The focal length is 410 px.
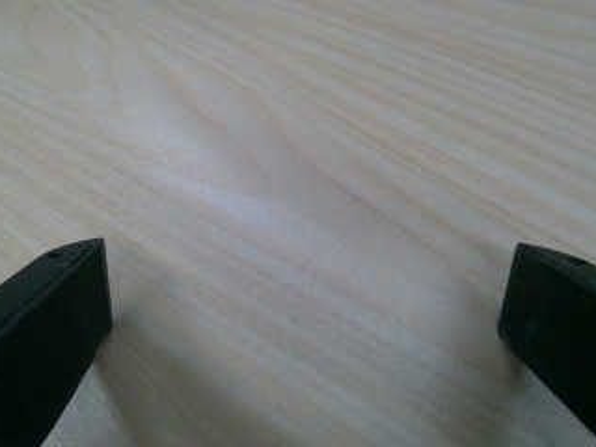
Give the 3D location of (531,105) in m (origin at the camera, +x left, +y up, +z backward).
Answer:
(-0.075, 0.038, -0.136)

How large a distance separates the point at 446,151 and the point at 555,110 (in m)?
0.042

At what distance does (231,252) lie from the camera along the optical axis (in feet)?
0.345

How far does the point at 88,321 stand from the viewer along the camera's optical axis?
71mm

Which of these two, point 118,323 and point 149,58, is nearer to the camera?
point 118,323

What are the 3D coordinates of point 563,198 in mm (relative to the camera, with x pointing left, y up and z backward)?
(-74, 7, -120)

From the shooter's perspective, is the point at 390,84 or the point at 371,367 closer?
the point at 371,367

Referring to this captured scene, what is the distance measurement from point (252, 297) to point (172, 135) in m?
0.057

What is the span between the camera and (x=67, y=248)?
7.1 cm

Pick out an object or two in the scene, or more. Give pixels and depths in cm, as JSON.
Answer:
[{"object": "pale wooden table", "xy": [289, 140], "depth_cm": 12.3}]

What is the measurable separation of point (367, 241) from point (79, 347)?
0.072 meters

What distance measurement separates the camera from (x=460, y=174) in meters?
0.122

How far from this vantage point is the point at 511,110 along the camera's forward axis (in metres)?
0.134

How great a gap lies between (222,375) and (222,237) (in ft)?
0.114

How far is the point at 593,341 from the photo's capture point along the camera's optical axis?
7.0 cm

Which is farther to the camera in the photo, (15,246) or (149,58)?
(149,58)

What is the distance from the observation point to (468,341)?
99 millimetres

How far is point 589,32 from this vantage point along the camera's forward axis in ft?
0.507
